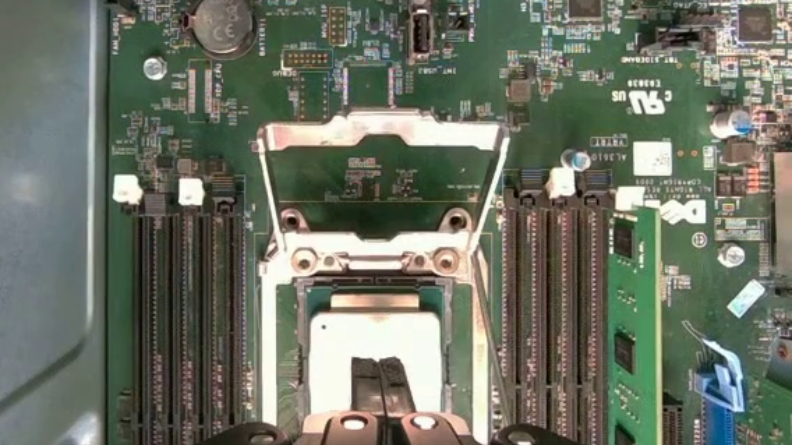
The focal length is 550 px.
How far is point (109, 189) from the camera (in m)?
0.186
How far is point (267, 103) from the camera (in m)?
0.187
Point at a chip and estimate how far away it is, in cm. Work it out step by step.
Position in the image: (756, 20)
Edges: (755, 6), (755, 42)
Apparent size = 42 − 6 = 36 px
Real size ≈ 1.2 cm
Distance = focal length × real size ÷ apparent size = 550 × 1.2 ÷ 36 = 18.3 cm
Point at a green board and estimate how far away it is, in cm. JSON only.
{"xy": [555, 17], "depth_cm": 18.7}
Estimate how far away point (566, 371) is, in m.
0.181
